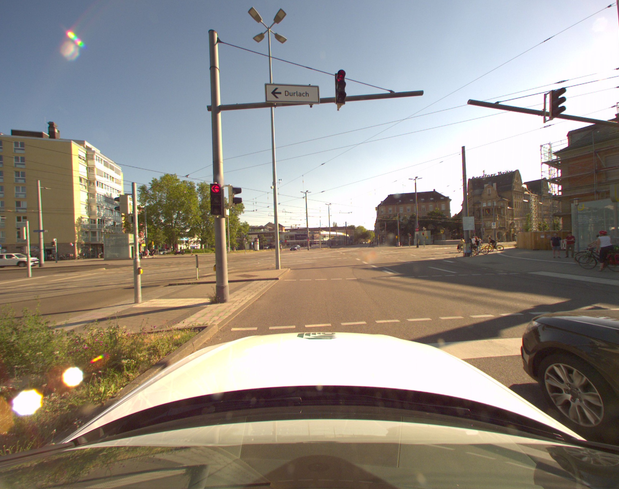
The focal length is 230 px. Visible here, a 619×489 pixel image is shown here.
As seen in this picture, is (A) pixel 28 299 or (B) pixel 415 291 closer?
(B) pixel 415 291

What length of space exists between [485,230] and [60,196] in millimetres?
105200

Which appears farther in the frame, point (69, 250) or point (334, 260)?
point (69, 250)

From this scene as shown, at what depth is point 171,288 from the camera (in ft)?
30.5

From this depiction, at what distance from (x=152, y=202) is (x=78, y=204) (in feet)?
44.2

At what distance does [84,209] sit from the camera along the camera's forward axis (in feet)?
162

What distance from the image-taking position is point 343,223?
49.0 metres

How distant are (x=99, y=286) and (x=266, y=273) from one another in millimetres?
7112

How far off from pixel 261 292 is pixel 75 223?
58841mm

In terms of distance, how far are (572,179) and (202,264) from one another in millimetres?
40606

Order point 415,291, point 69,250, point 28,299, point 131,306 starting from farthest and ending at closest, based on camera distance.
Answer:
1. point 69,250
2. point 28,299
3. point 415,291
4. point 131,306

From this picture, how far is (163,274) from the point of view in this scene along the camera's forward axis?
47.2 feet

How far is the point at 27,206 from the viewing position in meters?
44.1

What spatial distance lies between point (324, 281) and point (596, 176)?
111ft

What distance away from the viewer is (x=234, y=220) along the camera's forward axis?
235 feet

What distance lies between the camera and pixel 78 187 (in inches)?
1876

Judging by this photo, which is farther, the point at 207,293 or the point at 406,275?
the point at 406,275

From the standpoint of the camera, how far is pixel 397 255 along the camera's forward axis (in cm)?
2521

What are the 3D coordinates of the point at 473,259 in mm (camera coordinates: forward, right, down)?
(18450, 13162, 1213)

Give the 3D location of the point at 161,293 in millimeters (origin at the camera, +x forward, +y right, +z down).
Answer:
(8217, -5104, 1694)

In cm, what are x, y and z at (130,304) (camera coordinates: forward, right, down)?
(682, -514, 169)

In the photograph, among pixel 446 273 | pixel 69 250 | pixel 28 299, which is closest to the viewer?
pixel 28 299

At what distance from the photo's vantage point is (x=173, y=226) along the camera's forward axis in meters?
57.5
